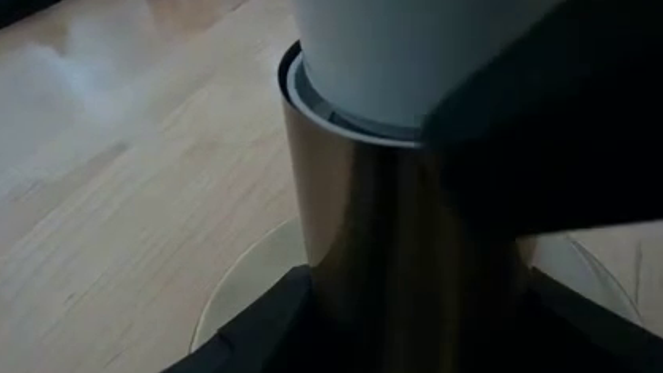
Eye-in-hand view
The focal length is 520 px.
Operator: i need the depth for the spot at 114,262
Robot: 0.162 meters
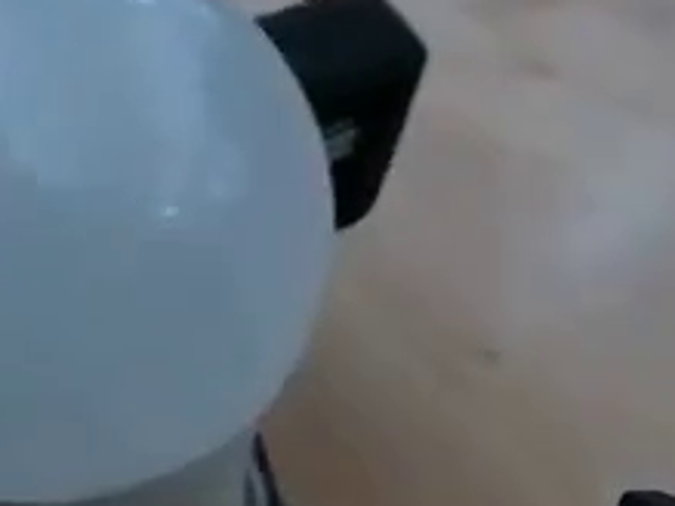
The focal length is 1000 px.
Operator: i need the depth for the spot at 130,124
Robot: 0.084 meters
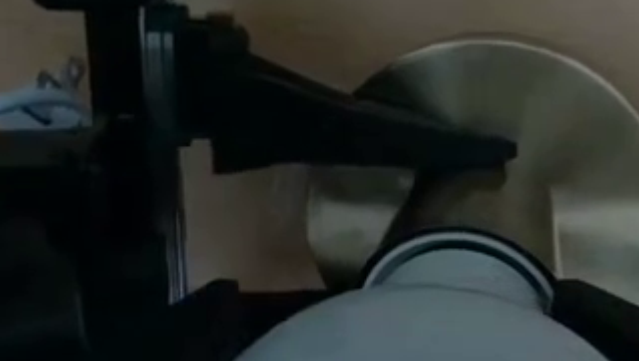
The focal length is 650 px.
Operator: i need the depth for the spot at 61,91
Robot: 0.233 meters
